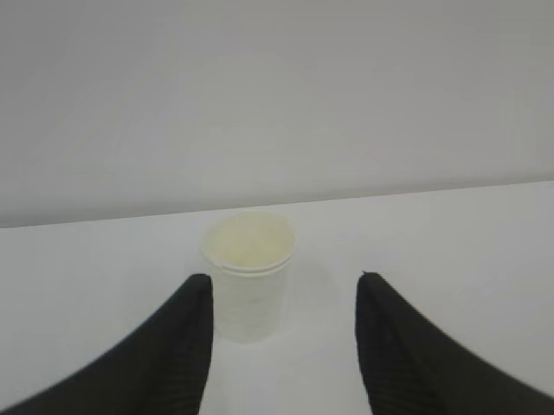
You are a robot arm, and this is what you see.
<question>How far is the point at (108, 397) away from the paper cup at (248, 272), in centimetres? Just the number.</question>
<answer>22.4</answer>
<question>Does the gap between the lens and the point at (187, 271) exceed 60 centimetres?</question>
<answer>No.</answer>
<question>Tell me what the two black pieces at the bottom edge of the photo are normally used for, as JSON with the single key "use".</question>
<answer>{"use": "gripping and holding objects"}</answer>
<question>From where this photo was taken, how far away is the paper cup at (248, 272), in centimetres? Just the number.</question>
<answer>28.8</answer>
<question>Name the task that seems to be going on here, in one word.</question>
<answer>Grasping</answer>
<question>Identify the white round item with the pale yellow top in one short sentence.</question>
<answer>It looks like a white cup with a pale yellow inside.</answer>
